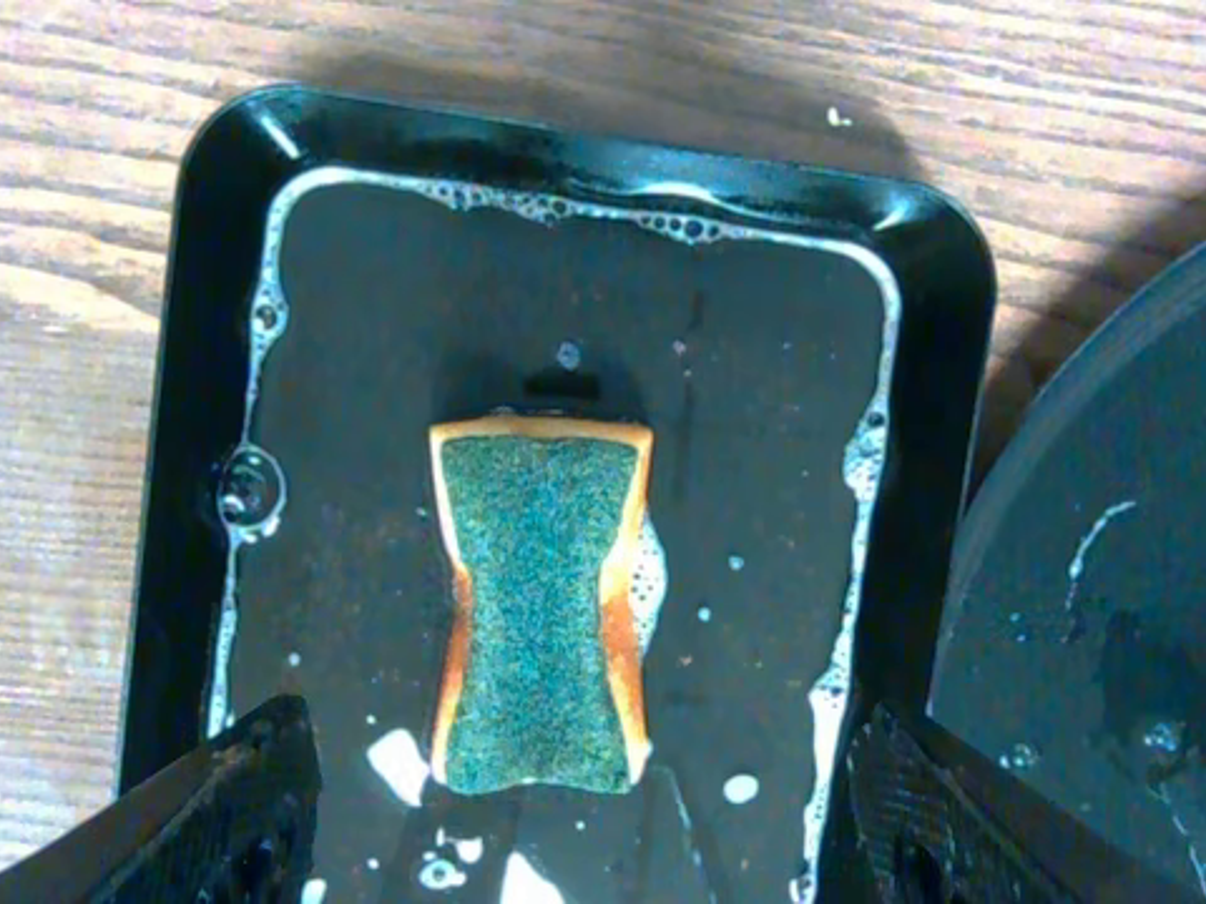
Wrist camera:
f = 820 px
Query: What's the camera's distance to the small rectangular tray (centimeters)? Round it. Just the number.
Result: 20
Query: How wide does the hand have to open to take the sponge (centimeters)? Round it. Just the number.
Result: 4
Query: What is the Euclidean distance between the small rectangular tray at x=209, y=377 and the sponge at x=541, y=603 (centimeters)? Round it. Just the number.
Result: 10
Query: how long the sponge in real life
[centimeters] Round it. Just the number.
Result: 9
